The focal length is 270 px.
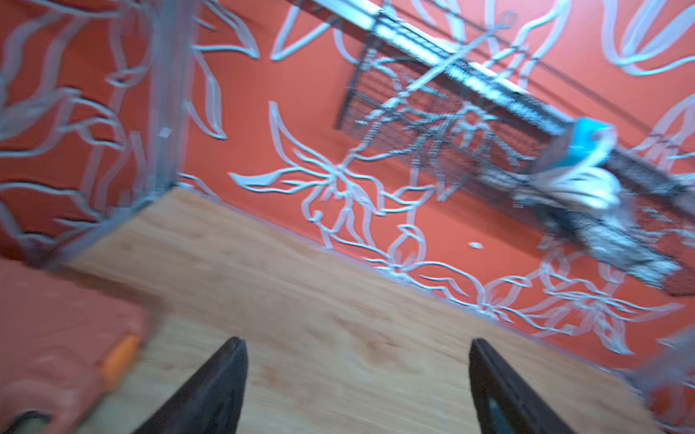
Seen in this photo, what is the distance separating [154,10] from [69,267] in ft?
1.087

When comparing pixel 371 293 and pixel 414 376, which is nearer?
pixel 414 376

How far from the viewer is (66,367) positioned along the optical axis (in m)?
0.246

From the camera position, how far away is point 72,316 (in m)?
0.275

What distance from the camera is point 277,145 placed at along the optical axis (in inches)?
19.42

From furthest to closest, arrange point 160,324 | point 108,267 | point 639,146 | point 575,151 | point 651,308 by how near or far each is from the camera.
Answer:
point 651,308 → point 639,146 → point 108,267 → point 160,324 → point 575,151

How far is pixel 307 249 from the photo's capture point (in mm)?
549

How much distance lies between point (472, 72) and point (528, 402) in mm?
425

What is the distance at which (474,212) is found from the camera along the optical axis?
1.718 feet

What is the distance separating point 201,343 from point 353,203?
1.052ft

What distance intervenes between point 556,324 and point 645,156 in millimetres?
398

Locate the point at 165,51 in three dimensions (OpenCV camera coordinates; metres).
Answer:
(-0.264, -0.226, 0.392)

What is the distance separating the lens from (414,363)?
0.448 m

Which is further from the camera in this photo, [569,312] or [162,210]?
[569,312]

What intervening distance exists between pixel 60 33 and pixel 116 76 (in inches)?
3.06

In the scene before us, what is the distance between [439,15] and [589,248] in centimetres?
39.2

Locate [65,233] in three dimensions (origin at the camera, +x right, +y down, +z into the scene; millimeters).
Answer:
(-383, 21, 388)

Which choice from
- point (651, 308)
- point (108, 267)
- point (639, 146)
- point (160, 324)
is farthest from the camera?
point (651, 308)

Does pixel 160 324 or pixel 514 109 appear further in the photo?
pixel 514 109

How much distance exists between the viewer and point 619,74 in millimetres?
374

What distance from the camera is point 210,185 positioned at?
54.8cm

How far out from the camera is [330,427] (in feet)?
1.114

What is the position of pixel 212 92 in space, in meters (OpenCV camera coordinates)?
(-0.230, -0.200, 0.458)
